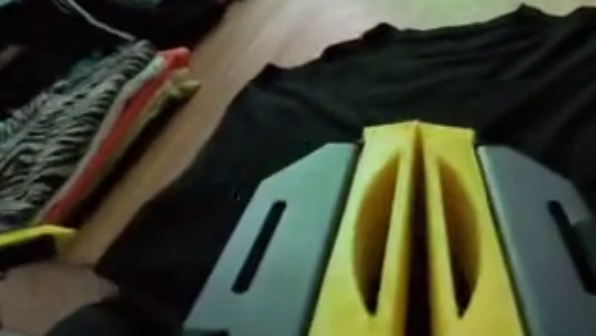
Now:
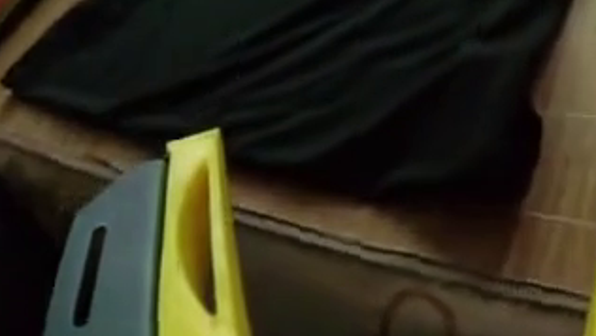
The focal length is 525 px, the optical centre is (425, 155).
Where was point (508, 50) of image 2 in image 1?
[588, 122]
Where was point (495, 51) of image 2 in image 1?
[578, 125]
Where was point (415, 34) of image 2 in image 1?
[513, 125]
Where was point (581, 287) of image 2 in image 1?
out of view
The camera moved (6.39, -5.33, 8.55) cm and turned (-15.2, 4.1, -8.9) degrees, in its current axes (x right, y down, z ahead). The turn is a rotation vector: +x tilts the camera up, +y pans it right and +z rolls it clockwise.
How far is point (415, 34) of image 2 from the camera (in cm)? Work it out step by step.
Same point in image 1: (513, 125)
Lens distortion: small
With the camera's turn undone = (513, 125) rotated by (15.2, -4.1, 8.9) degrees = (493, -7)
Disparity in x = 493 - 415 = 78 px
Pixels from centre = 493 - 425 = 68 px
Depth = (focal length × move right - pixels from centre × move ahead) / disparity = (525 × 6.39 - 68 × 8.55) / 78 = (3354.75 - 581.4) / 78 = 2773.35 / 78 = 35.6 cm
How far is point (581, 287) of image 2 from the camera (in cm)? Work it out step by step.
Same point in image 1: out of view, so can't triangulate
Estimated depth ≈ 23.7 cm
